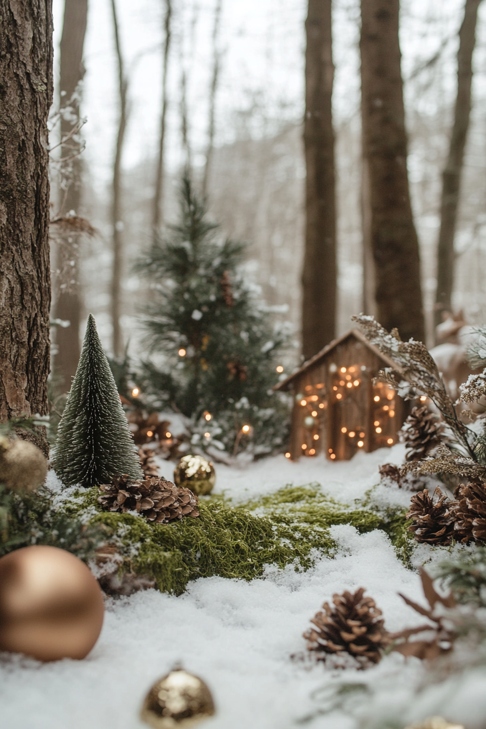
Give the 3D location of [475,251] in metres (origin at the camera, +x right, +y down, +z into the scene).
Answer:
(7.81, -3.80, 16.12)

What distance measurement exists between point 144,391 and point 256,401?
3.40ft

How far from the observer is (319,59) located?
5426 mm

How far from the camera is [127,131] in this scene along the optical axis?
42.2 feet

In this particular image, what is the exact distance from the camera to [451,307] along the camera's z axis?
659 centimetres

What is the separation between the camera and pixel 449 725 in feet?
3.44

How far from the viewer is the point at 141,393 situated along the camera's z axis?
440 centimetres

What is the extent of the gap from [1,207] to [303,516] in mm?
2048

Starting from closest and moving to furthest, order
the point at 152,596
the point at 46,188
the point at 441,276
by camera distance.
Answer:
the point at 152,596 → the point at 46,188 → the point at 441,276

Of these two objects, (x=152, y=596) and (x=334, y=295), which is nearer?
(x=152, y=596)

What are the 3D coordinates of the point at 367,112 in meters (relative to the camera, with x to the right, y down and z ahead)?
(1.15, -2.32, 4.43)

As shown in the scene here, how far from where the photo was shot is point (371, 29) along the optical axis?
175 inches

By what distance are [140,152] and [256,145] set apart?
150 inches

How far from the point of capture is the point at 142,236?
12.2 metres

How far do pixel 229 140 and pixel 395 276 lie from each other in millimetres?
13354

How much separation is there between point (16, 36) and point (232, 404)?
3.00 m

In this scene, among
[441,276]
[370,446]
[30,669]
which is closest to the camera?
[30,669]

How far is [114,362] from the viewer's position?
13.8ft

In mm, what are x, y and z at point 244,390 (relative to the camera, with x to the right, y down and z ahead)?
(13, 238, 4438)

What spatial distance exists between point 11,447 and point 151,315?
3.01m

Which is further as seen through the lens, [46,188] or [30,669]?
[46,188]

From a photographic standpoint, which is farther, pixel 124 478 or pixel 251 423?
pixel 251 423

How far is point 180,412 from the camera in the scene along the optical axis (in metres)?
4.38
